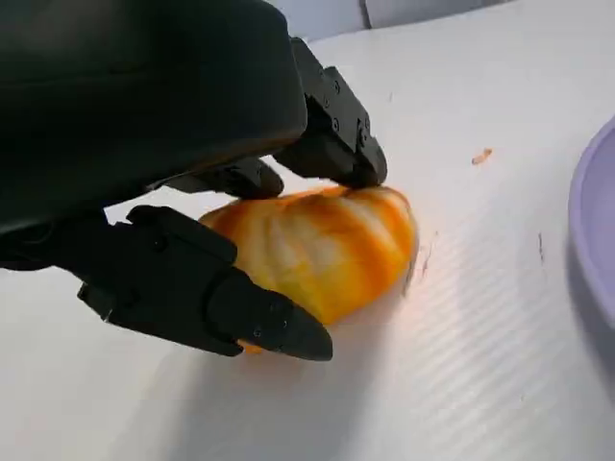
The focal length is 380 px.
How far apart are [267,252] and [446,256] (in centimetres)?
7.9

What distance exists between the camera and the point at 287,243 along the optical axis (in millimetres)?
136

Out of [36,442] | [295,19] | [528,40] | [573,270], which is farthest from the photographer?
[295,19]

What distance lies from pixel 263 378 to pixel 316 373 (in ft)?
0.075

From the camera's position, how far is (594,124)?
0.187 metres

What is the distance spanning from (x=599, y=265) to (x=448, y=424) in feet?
0.242

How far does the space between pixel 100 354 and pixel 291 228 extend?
135mm

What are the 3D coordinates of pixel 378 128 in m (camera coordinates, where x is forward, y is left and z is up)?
(0.255, -0.044, 0.070)

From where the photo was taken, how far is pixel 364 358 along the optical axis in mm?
144

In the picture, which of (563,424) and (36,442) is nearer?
(563,424)

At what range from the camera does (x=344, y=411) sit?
0.133 m

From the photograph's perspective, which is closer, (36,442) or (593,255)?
(593,255)

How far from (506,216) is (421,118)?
0.103 meters

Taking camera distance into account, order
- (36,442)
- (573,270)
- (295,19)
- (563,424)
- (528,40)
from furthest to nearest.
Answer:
(295,19)
(528,40)
(36,442)
(573,270)
(563,424)

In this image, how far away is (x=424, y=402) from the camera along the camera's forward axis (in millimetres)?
126

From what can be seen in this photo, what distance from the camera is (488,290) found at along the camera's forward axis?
5.79 inches

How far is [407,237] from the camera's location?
152 mm

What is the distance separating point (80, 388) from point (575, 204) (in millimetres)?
230

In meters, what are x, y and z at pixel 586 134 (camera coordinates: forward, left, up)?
(0.184, -0.135, 0.048)

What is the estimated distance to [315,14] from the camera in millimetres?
410

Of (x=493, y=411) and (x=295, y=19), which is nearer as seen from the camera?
(x=493, y=411)

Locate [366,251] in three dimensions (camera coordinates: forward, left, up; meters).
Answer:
(0.139, -0.020, -0.007)

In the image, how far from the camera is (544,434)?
110 mm
